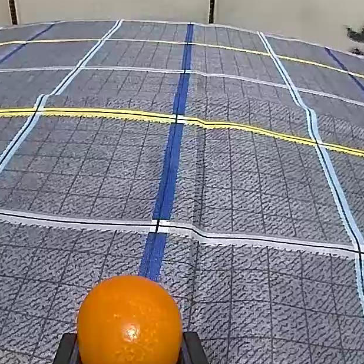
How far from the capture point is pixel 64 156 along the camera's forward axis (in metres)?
0.21

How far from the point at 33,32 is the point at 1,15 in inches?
19.76

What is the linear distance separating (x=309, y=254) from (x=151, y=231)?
77mm

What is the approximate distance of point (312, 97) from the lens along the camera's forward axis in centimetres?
32.5

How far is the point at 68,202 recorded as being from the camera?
7.05 inches

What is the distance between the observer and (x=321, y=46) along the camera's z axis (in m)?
0.51

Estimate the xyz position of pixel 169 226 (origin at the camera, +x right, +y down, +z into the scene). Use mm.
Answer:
(-6, 21, 170)

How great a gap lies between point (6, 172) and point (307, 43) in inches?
19.13

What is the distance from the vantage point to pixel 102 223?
16.9 centimetres

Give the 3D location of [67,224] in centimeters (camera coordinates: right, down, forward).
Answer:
(-5.5, 1.9, 16.7)

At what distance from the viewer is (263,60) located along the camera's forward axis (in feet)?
1.31

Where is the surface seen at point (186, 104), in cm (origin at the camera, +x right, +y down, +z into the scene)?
(0.4, -6.0, 27.8)

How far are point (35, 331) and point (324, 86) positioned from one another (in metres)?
0.35

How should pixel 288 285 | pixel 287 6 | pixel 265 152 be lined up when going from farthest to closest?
pixel 287 6, pixel 265 152, pixel 288 285

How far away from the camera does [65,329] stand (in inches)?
4.84

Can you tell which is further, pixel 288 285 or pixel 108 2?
pixel 108 2

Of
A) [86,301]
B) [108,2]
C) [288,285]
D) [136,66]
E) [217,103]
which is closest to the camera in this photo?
[86,301]

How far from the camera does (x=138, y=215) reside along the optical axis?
0.17m

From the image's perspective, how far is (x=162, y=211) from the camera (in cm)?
17.8

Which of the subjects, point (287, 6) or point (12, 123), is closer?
point (12, 123)

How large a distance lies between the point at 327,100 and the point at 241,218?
0.21m

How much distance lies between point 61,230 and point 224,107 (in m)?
0.17

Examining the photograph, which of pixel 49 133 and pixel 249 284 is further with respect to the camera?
pixel 49 133
